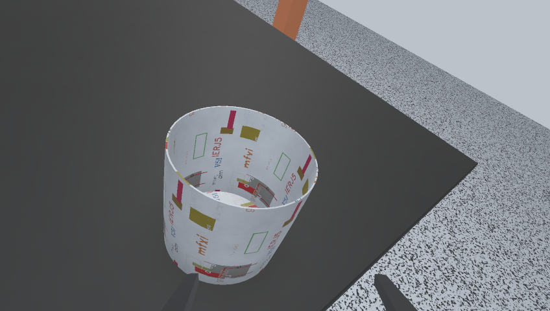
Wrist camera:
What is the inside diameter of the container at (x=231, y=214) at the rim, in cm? 13.6 cm.
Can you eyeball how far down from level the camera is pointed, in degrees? 38°.
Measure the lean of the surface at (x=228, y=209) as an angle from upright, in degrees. 1°.
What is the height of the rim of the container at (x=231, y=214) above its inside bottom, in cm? 12.4 cm.
